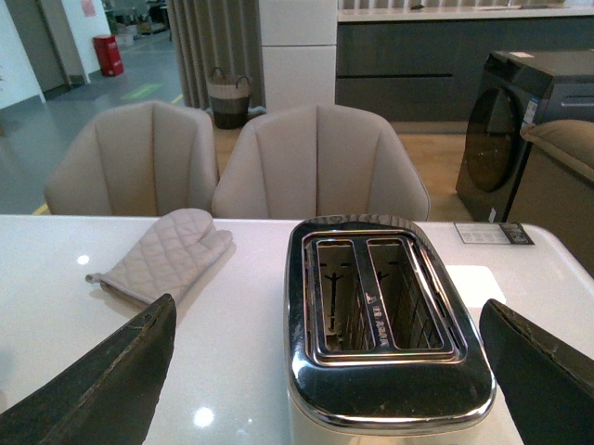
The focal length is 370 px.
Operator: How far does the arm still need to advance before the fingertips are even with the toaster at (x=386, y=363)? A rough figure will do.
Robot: about 4 in
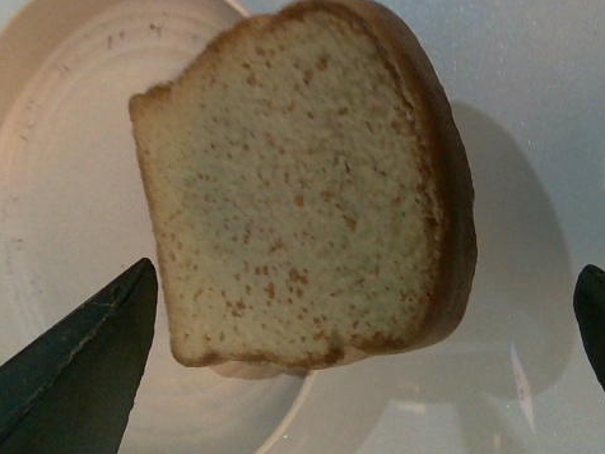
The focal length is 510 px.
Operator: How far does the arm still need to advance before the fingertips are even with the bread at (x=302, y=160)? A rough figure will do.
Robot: about 2 in
